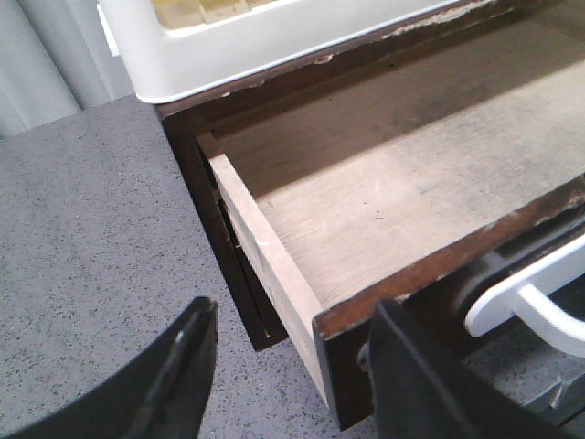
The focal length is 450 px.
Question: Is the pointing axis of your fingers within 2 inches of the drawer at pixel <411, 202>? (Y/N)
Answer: N

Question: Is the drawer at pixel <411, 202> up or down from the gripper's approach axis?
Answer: down

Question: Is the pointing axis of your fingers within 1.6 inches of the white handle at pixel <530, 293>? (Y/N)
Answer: N

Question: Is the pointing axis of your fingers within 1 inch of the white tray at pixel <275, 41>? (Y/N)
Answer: N

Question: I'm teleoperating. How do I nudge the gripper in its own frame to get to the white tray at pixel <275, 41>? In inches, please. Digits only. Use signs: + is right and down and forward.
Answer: [-0.2, -2.7, 5.2]

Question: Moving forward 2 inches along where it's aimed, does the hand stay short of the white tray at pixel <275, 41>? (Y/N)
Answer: Y

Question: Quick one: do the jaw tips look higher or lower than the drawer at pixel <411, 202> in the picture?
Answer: lower

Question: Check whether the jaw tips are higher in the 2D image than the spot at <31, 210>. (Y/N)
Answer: N

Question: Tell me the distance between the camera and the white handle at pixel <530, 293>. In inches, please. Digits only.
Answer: 6.4

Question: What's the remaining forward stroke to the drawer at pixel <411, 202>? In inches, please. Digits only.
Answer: 6.1

